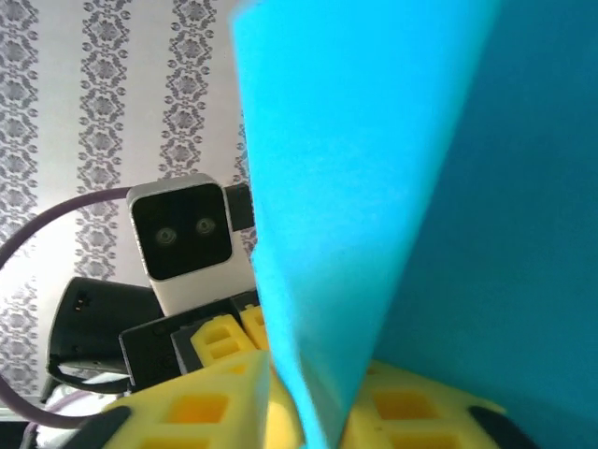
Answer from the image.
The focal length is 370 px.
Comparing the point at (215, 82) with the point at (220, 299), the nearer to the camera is the point at (220, 299).
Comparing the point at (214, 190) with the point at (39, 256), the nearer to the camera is the point at (214, 190).
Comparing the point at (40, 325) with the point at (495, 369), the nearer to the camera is the point at (495, 369).
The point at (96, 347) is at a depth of 0.215 m.
